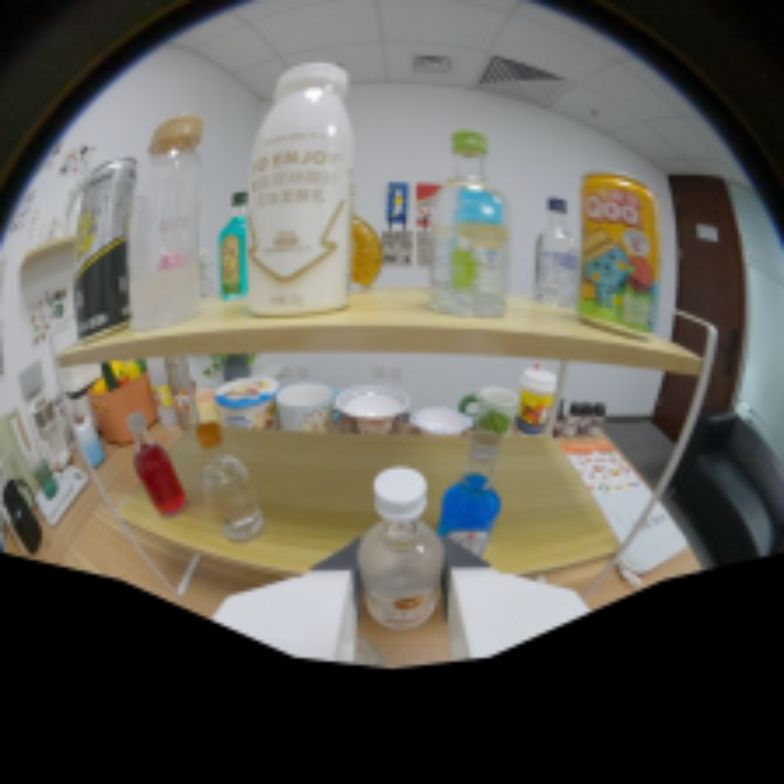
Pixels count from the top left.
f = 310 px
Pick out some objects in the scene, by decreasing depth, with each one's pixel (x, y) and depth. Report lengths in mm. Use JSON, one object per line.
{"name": "white bowl", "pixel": [435, 418], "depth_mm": 644}
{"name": "white bowl", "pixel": [369, 407], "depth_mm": 620}
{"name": "yellow bottle with white cap", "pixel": [537, 383], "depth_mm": 592}
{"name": "green glass bottle", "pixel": [232, 274], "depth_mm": 220}
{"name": "small red bottle", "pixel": [152, 463], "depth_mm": 188}
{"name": "clear bottle with cork", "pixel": [225, 477], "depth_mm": 182}
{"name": "blue glass bottle", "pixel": [470, 509], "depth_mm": 176}
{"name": "clear bottle with green cap", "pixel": [470, 215], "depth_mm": 113}
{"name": "orange drink can", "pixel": [621, 253], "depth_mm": 110}
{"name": "white milk bottle", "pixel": [302, 152], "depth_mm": 96}

